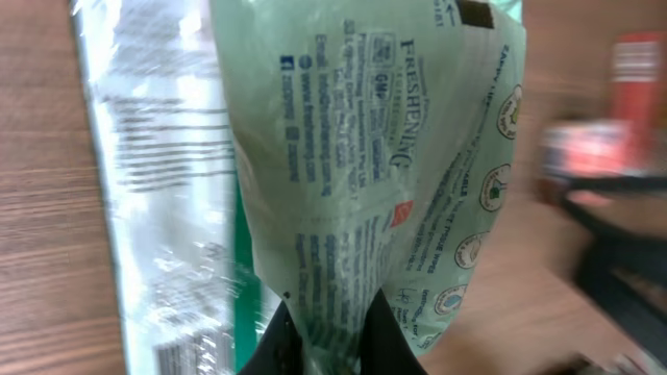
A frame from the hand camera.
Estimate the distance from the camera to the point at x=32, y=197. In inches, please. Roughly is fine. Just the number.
5
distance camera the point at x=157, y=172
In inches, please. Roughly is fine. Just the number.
5
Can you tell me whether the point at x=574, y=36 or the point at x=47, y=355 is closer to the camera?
point at x=47, y=355
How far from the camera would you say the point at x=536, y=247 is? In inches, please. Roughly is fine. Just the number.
12
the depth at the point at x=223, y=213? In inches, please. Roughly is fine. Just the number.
6
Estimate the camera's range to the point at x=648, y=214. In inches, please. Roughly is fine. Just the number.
15
